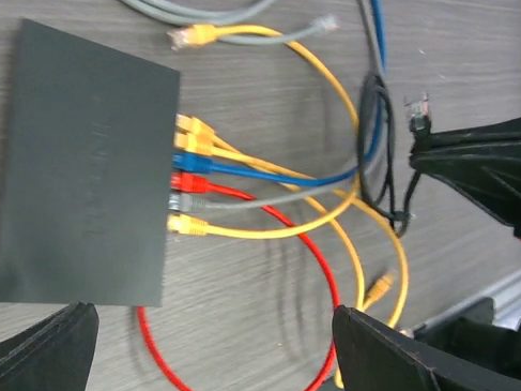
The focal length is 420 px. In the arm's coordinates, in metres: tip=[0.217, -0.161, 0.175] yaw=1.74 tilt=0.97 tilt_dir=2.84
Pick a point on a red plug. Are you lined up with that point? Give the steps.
Red plug: at (183, 181)
Spot straight below the gripper: (98, 279)
Gap right in the image ~ 0.062 m
Gap up in the image ~ 0.065 m
Image right, in the arm's axes = (cos(yaw), sin(yaw)) = (cos(1.74), sin(1.74)) = (-0.168, 0.986)
Image up, in the arm's axes = (-sin(yaw), cos(yaw)) = (-0.986, -0.168)
Move = gap right * image right + gap up * image up = 0.062 * (-0.168, 0.986) + 0.065 * (-0.986, -0.168) = (-0.075, 0.050) m
Goal = tip + move = (0.217, -0.161) + (-0.075, 0.050) = (0.142, -0.111) m
Distance to move = sqrt((-0.075)**2 + 0.050**2) = 0.090 m
Lined up (within 0.02 m)? 0.090 >= 0.02, so no
